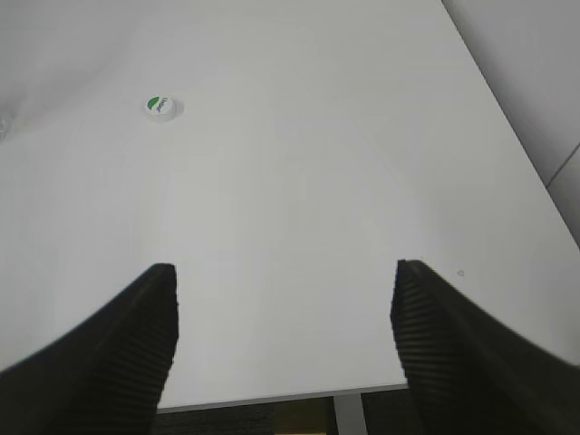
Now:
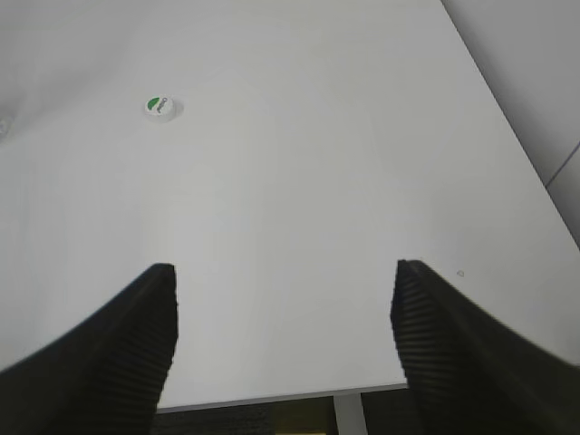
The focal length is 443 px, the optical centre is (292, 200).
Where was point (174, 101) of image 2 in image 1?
[174, 100]
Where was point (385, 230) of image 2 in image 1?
[386, 230]
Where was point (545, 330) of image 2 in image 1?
[545, 330]
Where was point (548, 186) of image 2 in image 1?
[549, 186]
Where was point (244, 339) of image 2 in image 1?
[244, 339]
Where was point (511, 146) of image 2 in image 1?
[511, 146]
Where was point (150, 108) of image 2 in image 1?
[150, 107]
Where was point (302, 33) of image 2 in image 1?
[302, 33]
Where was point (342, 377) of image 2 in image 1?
[342, 377]
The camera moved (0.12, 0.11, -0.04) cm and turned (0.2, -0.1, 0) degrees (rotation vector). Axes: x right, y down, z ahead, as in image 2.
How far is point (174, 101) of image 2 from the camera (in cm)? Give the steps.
In image 1: (174, 100)
Lens distortion: small
With the camera's turn undone = (174, 100) rotated by (-0.2, 0.1, 0) degrees = (175, 102)
Disparity in x = 175 - 174 = 1 px, too small to triangulate
Depth by eye: about 44.4 cm
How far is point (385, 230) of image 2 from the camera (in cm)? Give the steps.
In image 1: (386, 230)
Lens distortion: small
With the camera's turn undone = (386, 230) rotated by (-0.2, 0.1, 0) degrees = (387, 232)
Disparity in x = 387 - 385 = 2 px, too small to triangulate
Depth by eye: about 36.6 cm
